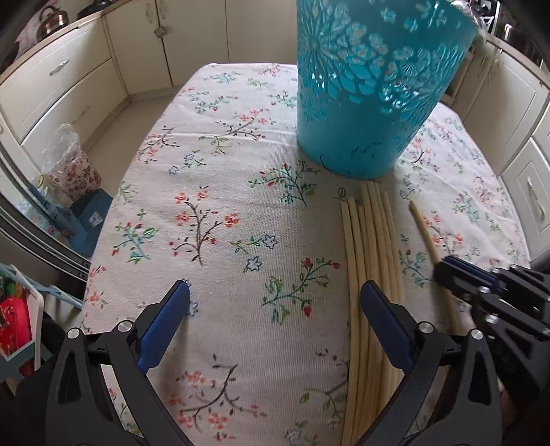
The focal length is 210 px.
Input: How far off is point [380, 249] from point [305, 224], in centimetres?
Output: Point [380, 249] lies at a distance from point [305, 224] of about 5.8 cm.
Input: depth from camera for point [296, 172]
(in centimetres)
Output: By my estimate, point [296, 172] is 16.8 cm from the camera.
Input: Report the depth value at point [198, 48]. (in centimetres)
Output: Along the camera's viewing axis, point [198, 48] is 76.9 cm out.
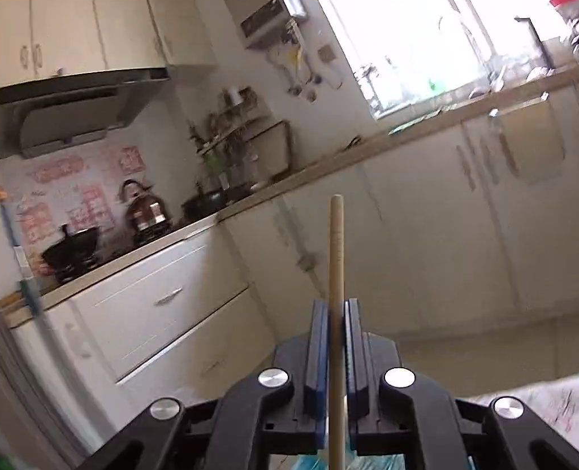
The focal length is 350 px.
Input: How far off is point [167, 310] from point [59, 144], in centimetres?
Output: Point [167, 310] lies at a distance from point [59, 144] of about 113.6 cm.
Input: depth from camera for point [488, 175]
(in centimetres)
Output: By my estimate, point [488, 175] is 93.2 cm from the camera.
Input: Report the depth value at point [430, 300]. (in centimetres)
Output: Along the camera's viewing axis, point [430, 300] is 120.4 cm out.
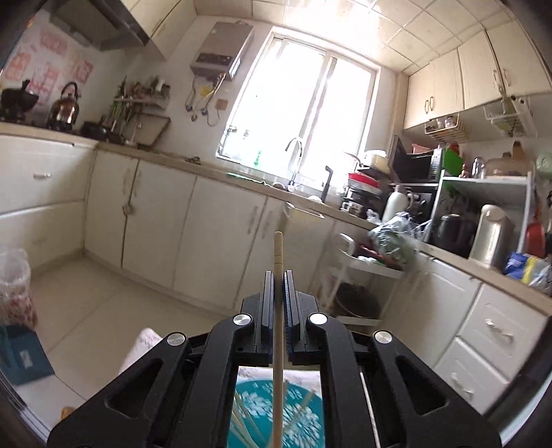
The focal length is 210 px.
Input: How far off is point [415, 371] from point [402, 163], in centimetres?
Output: Point [415, 371] lies at a distance from point [402, 163] of about 159.8 cm.
Input: depth from camera for point [455, 210]
(in centimetres)
Output: By my estimate, point [455, 210] is 100.4 cm from the camera.
Input: Report the depth value at point [383, 228]. (in centimetres)
Output: Along the camera's viewing axis, point [383, 228] is 91.6 cm out.
